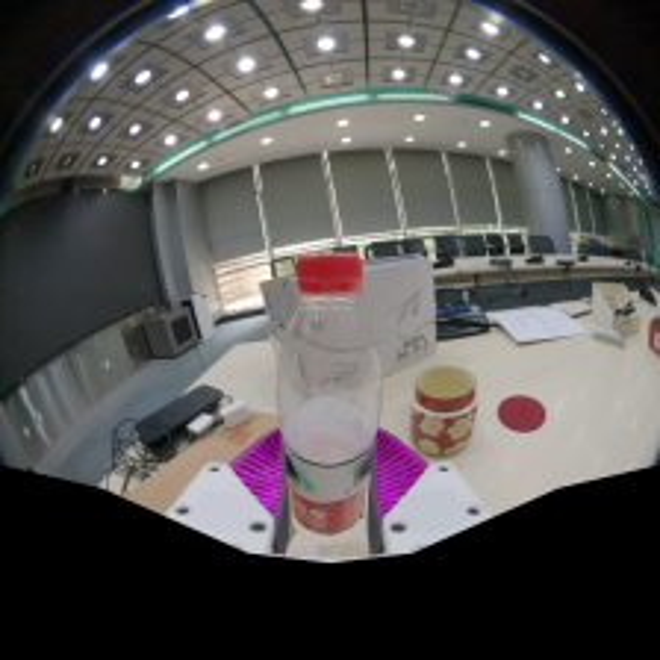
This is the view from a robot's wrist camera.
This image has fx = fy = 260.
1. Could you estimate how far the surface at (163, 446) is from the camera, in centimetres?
34
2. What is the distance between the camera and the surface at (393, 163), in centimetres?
446
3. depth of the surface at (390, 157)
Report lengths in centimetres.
442
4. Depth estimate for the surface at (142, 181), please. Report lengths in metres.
2.90
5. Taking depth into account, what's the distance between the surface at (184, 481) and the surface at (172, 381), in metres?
2.94
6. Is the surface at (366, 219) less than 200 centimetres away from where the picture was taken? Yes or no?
no
